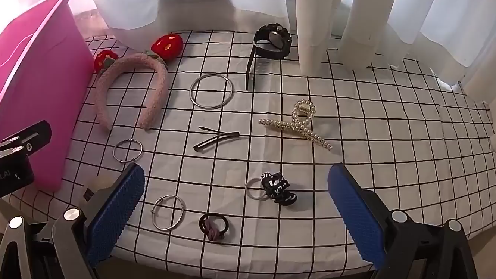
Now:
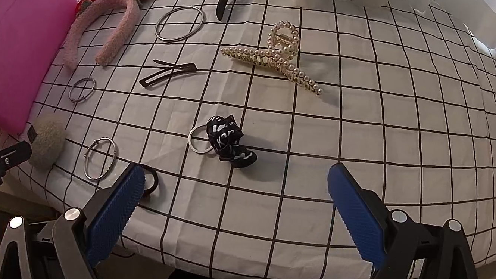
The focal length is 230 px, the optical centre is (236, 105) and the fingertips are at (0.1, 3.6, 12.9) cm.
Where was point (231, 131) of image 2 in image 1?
[284, 184]
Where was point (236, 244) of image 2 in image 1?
[291, 254]
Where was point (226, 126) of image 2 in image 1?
[280, 181]
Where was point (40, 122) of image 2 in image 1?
[96, 183]
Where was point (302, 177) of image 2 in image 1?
[325, 205]
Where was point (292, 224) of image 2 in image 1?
[322, 234]
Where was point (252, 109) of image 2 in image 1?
[286, 163]
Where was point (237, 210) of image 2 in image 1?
[288, 232]
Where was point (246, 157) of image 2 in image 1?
[292, 198]
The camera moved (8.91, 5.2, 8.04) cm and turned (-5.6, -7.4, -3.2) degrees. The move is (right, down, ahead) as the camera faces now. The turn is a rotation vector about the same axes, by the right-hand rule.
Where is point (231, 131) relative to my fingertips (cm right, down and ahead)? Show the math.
Same point in image 1: (284, 184)
Lens distortion: small
With the camera's turn undone = (284, 184) rotated by (5.6, 7.4, 3.2) degrees = (310, 165)
Parallax in x = 310 - 231 = 79 px
Pixels from centre = 310 - 236 = 74 px
Depth = (focal length * move right - pixels from centre * move ahead) / parallax = (230 * 8.91 - 74 * 8.04) / 79 = (2049.3 - 594.96) / 79 = 1454.34 / 79 = 18.4 cm
Right of the camera = (x - centre x) * depth / focal length = (231 - 236) * 18.4 / 230 = -0.4 cm
Down from the camera = (y - centre y) * depth / focal length = (131 - 105) * 18.4 / 230 = 2.1 cm
Offset = (right, down, depth) - fingertips = (-0.4, 2.1, 18.4) - (0.1, 3.6, 12.9) = (-0.5, -1.5, 5.5) cm
Between the fingers? no
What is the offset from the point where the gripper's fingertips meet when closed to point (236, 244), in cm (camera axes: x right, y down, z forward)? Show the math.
Same point in image 1: (291, 254)
Lens distortion: too large to triangulate
Depth ≈ 16.4 cm
Right of the camera ≈ 0.0 cm
Down from the camera ≈ 11.4 cm
Offset = (right, down, depth) - fingertips = (0.0, 11.4, 16.4) - (0.1, 3.6, 12.9) = (-0.1, 7.8, 3.5) cm
Between the fingers? no
